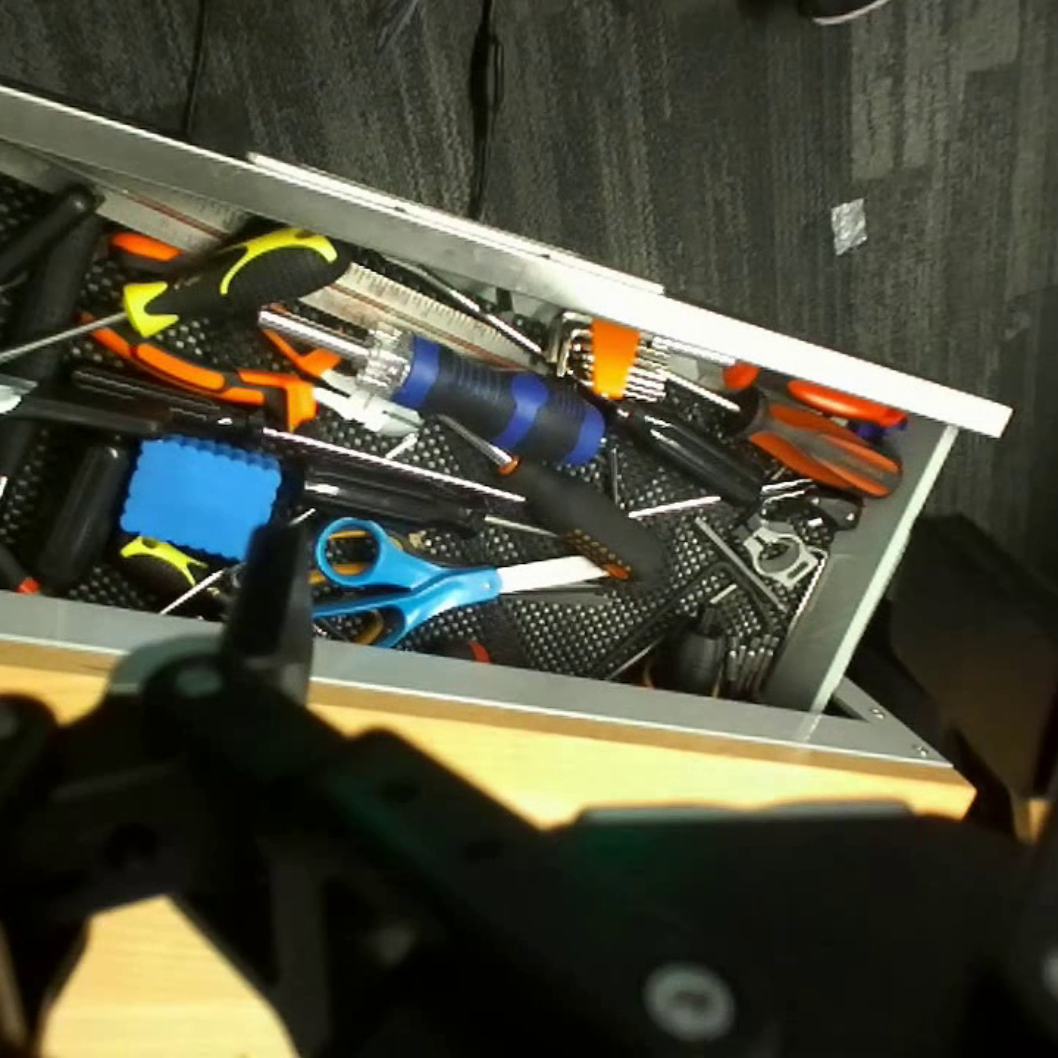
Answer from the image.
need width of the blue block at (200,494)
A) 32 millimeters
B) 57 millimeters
B)
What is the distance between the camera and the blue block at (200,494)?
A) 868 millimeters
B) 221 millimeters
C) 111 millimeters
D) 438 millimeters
D)
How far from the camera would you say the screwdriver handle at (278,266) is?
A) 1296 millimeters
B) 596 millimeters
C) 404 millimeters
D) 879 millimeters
C)
